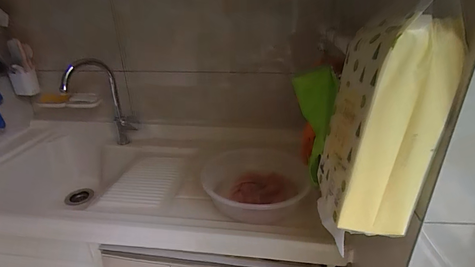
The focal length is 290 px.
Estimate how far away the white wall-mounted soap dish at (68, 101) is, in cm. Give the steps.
Edge pixels: (36, 100), (101, 100)
Real size ≈ 25.9 cm
Size in the image = 101 - 36 = 65 px
Depth = focal length · real size / size in the image = 290 · 25.9 / 65 = 115.6 cm
